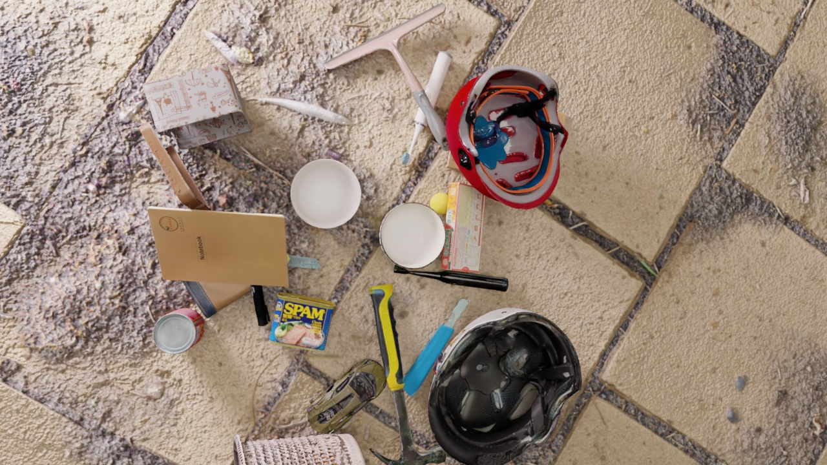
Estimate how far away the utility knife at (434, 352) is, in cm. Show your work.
Edge pixels: (467, 299), (405, 392)
Physical size parallel to the image plane ≈ 20.2 cm
Size in pixels = √((467 - 405)² + (392 - 299)²) = 112 px
Focal length ≈ 590 px
Depth = focal length × physical size / size in pixels = 590 × 20.2 / 112 = 106.4 cm
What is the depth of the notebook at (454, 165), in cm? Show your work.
Edge pixels: (446, 164), (566, 119)
Physical size parallel to the image plane ≈ 24.1 cm
Size in pixels = √((566 - 446)² + (164 - 119)²) = 128 px
Depth = focal length × physical size / size in pixels = 590 × 24.1 / 128 = 111.1 cm
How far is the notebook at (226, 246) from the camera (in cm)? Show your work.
Edge pixels: (154, 243), (286, 251)
Physical size parallel to the image plane ≈ 21.2 cm
Size in pixels = √((286 - 154)² + (251 - 243)²) = 132 px
Depth = focal length × physical size / size in pixels = 590 × 21.2 / 132 = 94.8 cm
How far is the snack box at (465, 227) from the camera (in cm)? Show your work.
Edge pixels: (466, 184), (460, 271)
Physical size parallel to the image plane ≈ 15.7 cm
Size in pixels = √((466 - 460)² + (271 - 184)²) = 87 px
Depth = focal length × physical size / size in pixels = 590 × 15.7 / 87 = 106.5 cm
